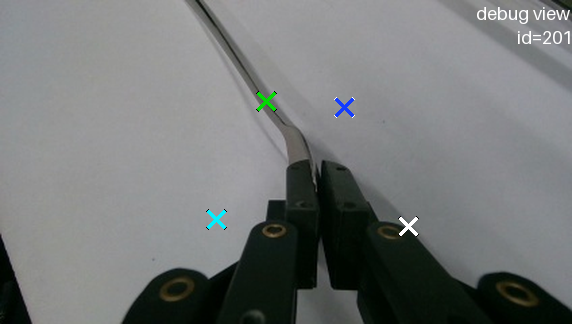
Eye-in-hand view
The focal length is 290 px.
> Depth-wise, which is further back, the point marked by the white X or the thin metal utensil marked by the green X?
The thin metal utensil marked by the green X
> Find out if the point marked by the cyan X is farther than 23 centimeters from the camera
No
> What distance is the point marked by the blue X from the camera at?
13.0 centimeters
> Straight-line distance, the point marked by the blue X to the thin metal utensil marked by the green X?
3.6 centimeters
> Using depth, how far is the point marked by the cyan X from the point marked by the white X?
7.5 centimeters
